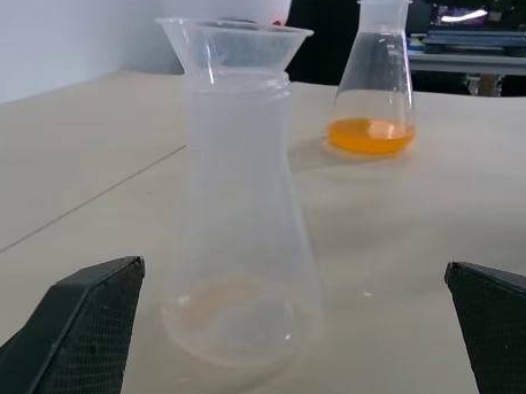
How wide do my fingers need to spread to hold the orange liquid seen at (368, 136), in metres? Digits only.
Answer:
0.039
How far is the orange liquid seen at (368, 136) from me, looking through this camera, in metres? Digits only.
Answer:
0.462
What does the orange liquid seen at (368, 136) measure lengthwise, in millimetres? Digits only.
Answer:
88
